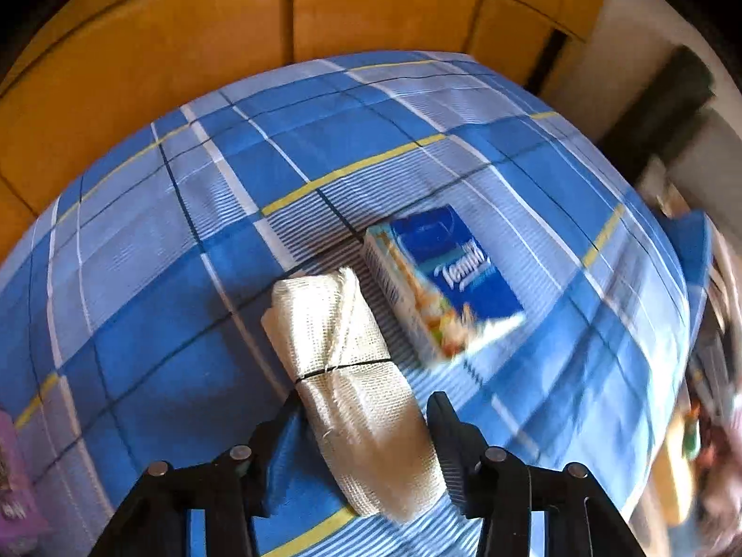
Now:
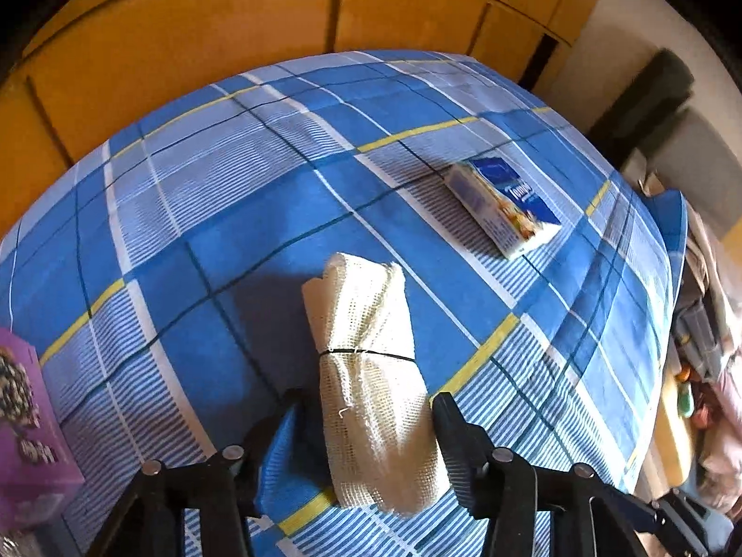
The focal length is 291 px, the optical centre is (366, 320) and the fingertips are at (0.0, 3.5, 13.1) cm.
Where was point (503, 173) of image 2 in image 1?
[442, 238]
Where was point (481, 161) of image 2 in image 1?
[410, 221]
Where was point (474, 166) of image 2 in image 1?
[395, 233]
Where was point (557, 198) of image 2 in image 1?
[545, 247]
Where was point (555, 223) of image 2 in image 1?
[513, 314]
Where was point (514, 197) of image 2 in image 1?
[446, 283]
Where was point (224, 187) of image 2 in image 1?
[123, 279]
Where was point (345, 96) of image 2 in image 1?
[272, 128]
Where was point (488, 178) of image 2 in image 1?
[412, 252]
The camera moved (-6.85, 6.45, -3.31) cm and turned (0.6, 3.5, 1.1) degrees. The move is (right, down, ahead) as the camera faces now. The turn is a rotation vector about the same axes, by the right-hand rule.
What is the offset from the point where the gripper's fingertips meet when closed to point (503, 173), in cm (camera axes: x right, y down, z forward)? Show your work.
Match in image 1: (442, 238)
Lens distortion: too large to triangulate
Depth ≈ 16.8 cm
Right of the camera ≈ 9.6 cm
Down from the camera ≈ -10.3 cm
From the fingertips = (right, down, depth) - fingertips = (9.6, -10.3, 16.8) - (0.0, 3.5, 13.1) = (9.6, -13.8, 3.7) cm
Would the fingertips close on that exact spot? no
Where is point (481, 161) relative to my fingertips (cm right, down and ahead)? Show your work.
Match in image 1: (410, 221)
Lens distortion: too large to triangulate
Depth ≈ 17.1 cm
Right of the camera ≈ 8.1 cm
Down from the camera ≈ -11.2 cm
From the fingertips = (right, down, depth) - fingertips = (8.1, -11.2, 17.1) - (0.0, 3.5, 13.1) = (8.1, -14.7, 4.0) cm
Would the fingertips close on that exact spot? no
